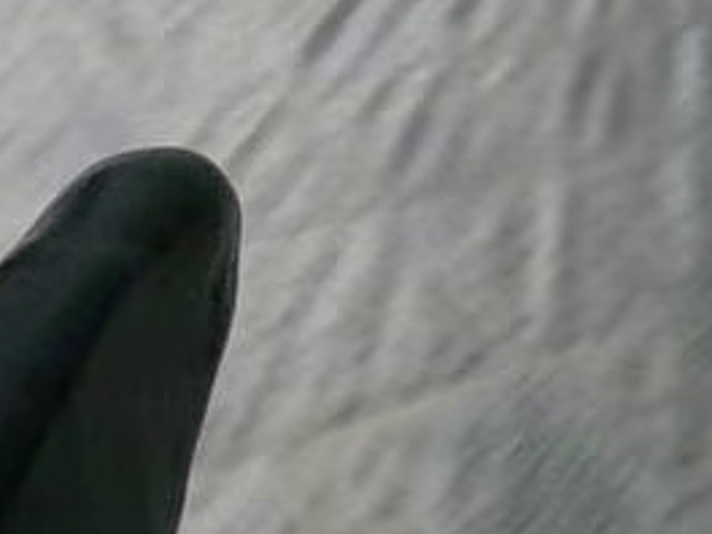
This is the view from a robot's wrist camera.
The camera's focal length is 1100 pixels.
Query: Assess if the surface at (643, 133) is at a larger distance from the camera than the surface at (556, 260). Answer yes or no.
Result: Yes
Query: Assess if the surface at (176, 9) is at a larger distance from the camera than the surface at (360, 357). Answer yes or no.
Result: Yes
Query: Assess if the surface at (621, 111) is at a larger distance from the camera than the surface at (591, 225). Answer yes or no.
Result: Yes
Query: Give me the range from the camera to the surface at (351, 279). Report lengths in millimeters. Number only.
Result: 456
Query: Taking depth into account, what's the distance between the surface at (621, 111) and the surface at (360, 357), in millimeters? Number only.
Result: 240
